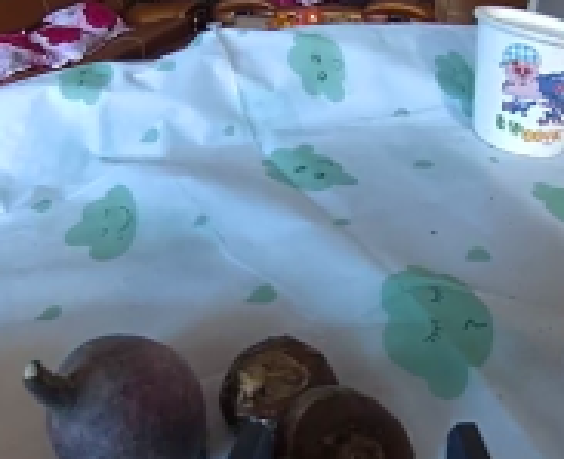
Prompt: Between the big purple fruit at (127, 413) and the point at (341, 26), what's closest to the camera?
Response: the big purple fruit at (127, 413)

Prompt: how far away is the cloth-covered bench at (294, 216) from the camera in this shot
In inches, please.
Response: 9.4 inches

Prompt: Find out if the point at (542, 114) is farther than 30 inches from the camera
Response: no

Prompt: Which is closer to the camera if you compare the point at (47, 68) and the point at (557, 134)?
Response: the point at (557, 134)

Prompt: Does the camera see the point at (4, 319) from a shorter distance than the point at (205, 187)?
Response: yes

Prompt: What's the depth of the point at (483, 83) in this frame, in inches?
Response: 12.4 inches

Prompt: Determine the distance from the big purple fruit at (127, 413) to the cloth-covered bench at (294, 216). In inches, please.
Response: 5.6 inches

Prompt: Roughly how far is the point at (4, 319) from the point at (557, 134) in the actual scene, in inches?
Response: 14.2 inches

